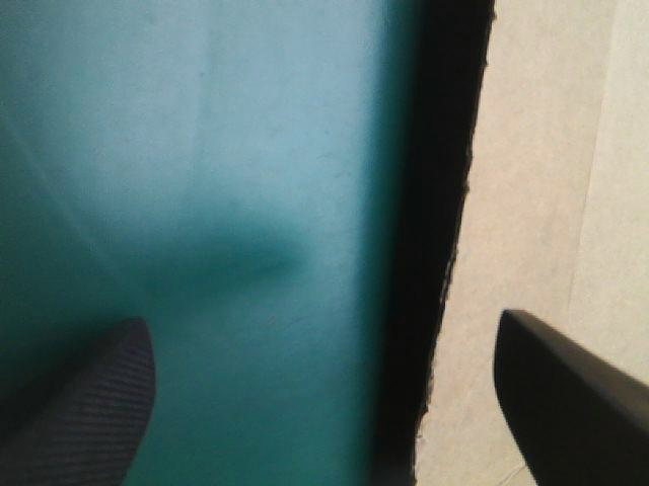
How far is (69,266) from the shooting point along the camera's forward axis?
115 millimetres

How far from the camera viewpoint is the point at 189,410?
13.7cm

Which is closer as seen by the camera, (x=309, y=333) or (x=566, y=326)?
(x=309, y=333)

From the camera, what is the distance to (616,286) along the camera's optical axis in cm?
24.9

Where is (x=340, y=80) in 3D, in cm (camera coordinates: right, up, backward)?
(0.5, 3.9, -14.0)

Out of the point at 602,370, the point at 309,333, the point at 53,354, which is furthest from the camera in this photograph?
the point at 309,333

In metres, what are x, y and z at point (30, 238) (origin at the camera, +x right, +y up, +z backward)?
(-0.063, -0.004, -0.109)

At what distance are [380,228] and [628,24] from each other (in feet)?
0.46

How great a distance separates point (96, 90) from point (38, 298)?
0.05 metres

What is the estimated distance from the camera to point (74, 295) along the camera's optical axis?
11.6cm

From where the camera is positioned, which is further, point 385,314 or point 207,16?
point 385,314

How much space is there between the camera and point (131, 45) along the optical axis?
0.366 feet

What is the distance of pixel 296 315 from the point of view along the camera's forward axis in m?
0.15

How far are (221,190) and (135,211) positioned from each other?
2.2cm

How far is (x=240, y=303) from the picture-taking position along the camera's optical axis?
13.9 cm

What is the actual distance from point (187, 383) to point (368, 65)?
0.336 ft

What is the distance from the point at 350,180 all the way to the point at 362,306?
0.137 feet

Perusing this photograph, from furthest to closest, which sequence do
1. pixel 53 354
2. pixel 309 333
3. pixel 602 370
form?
1. pixel 309 333
2. pixel 53 354
3. pixel 602 370

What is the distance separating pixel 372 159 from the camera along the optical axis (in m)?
0.15

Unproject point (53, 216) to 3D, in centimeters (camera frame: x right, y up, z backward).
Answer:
(-5.9, 0.0, -11.1)

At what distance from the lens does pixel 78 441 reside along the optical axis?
0.282 feet

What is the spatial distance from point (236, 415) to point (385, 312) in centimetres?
5.6

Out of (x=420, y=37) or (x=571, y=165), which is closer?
(x=420, y=37)
